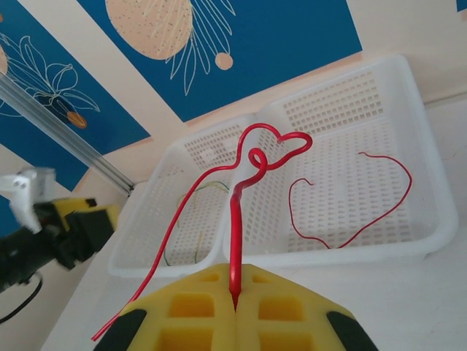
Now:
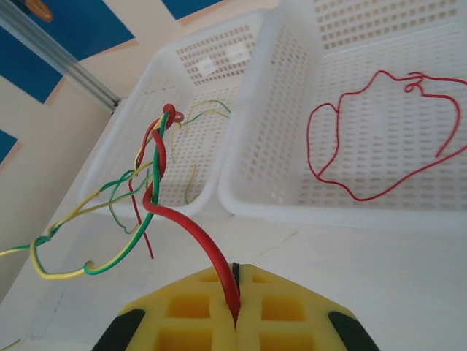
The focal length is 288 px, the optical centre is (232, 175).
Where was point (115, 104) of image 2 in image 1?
[131, 188]
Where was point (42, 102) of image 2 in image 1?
[71, 190]
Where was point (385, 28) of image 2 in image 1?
[338, 122]
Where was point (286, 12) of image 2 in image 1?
[265, 115]
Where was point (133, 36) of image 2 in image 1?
[149, 135]
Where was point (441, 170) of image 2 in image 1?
[386, 222]
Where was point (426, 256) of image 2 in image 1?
[383, 287]
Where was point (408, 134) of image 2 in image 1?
[362, 197]
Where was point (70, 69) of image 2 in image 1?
[95, 162]
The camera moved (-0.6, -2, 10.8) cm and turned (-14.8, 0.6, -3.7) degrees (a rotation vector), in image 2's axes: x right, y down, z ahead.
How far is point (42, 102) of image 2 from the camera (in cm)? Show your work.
In image 1: (71, 190)
Lens distortion: small
Corrected for the turn = (71, 190) rotated by (14.8, -0.6, 3.7) degrees = (65, 104)
Disparity in x = 65 - 42 = 23 px
Pixels from centre = 65 - 232 = -167 px
Depth = (focal length * move right - pixels from centre * move ahead) / disparity = (288 * (-0.6) - (-167) * 10.8) / 23 = (-172.8 - (-1803.6)) / 23 = 1630.8 / 23 = 70.9 cm
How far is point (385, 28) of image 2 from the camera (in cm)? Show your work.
In image 1: (338, 122)
Lens distortion: small
Corrected for the turn = (338, 122) rotated by (14.8, -0.6, 3.7) degrees = (349, 48)
Disparity in x = 349 - 385 = -36 px
Pixels from centre = 349 - 232 = 117 px
Depth = (focal length * move right - pixels from centre * move ahead) / disparity = (288 * (-0.6) - 117 * 10.8) / (-36) = (-172.8 - 1263.6) / (-36) = -1436.4 / (-36) = 39.9 cm
